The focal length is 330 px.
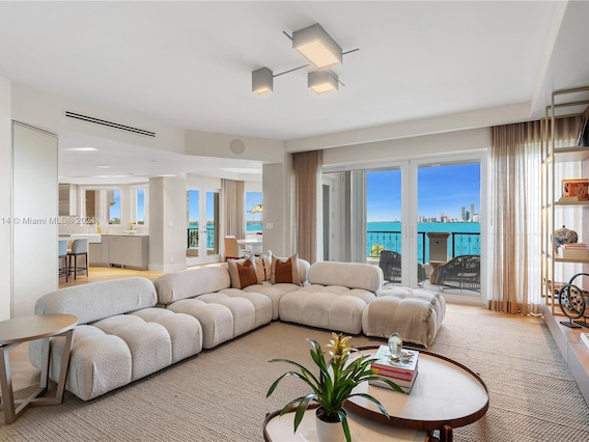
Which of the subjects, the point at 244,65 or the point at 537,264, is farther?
the point at 537,264

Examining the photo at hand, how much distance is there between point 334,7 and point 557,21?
60.3 inches

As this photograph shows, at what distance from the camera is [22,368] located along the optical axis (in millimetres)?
2846

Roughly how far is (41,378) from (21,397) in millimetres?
161

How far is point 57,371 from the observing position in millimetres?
2385

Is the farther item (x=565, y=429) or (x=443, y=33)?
(x=443, y=33)

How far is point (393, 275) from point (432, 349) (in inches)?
98.6

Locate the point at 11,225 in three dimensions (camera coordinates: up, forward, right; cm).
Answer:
(-5, 347, -295)

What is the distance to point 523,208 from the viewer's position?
4.47m

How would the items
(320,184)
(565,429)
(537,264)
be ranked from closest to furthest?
(565,429)
(537,264)
(320,184)

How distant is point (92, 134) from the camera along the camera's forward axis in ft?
13.8

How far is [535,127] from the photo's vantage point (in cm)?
435

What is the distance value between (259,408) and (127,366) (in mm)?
1016

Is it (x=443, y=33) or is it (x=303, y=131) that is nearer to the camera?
(x=443, y=33)

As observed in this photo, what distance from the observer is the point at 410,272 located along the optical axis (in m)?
5.50

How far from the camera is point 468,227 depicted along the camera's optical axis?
5.12 m

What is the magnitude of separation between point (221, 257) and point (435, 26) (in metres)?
8.53

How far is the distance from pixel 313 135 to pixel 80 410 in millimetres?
4897

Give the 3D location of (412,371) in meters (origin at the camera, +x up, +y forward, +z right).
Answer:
(-0.85, 1.88, 0.67)

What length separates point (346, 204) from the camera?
247 inches

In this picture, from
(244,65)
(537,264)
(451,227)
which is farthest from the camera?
(451,227)

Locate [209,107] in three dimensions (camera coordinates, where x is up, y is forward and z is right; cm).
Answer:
(146, 428, -109)

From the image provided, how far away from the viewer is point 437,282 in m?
5.41
